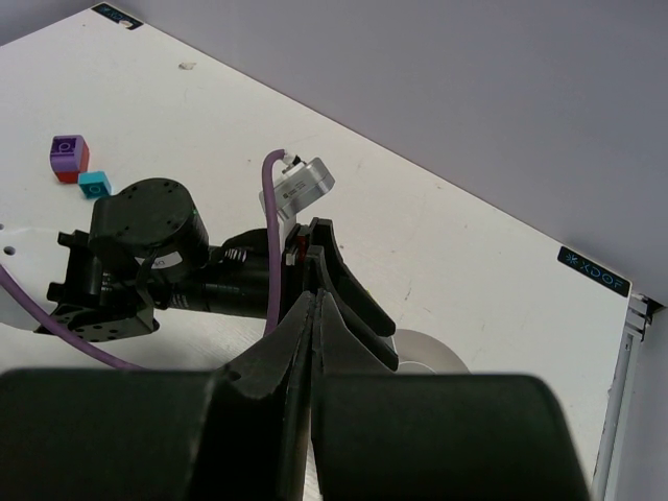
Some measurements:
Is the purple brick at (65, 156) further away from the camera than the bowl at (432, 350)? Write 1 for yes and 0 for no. 1
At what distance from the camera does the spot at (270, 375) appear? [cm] 7.7 centimetres
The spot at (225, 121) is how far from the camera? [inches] 26.8 inches
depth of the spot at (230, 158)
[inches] 25.1 inches
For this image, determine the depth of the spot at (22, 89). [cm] 66.1 centimetres
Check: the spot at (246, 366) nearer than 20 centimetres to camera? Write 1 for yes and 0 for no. 1
